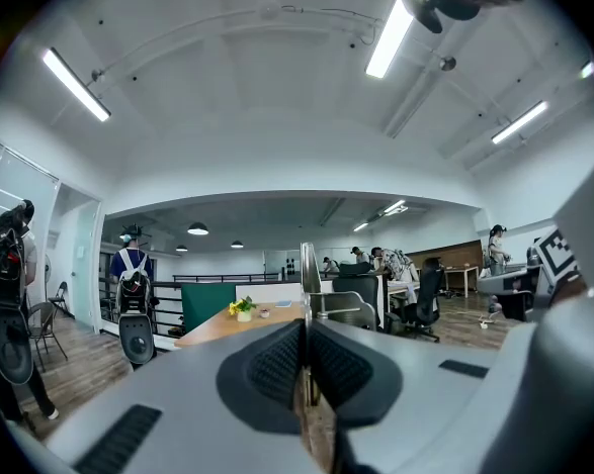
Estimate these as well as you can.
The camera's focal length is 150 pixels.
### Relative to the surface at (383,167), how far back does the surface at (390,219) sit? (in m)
Roughly 3.45 metres.

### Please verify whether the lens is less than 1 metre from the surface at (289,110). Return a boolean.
False

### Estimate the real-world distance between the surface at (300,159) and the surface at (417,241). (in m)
Roughly 4.67 metres.

